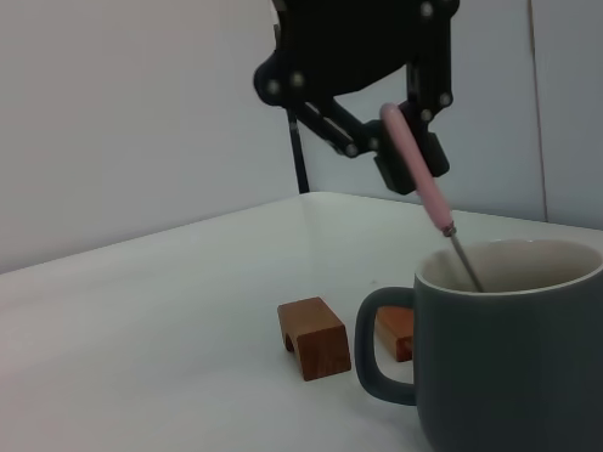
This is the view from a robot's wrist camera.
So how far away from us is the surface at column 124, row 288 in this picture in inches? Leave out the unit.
27.3
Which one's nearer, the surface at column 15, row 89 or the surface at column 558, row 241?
surface at column 558, row 241
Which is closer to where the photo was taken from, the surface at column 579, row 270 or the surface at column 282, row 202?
surface at column 579, row 270
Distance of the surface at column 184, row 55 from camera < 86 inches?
yes
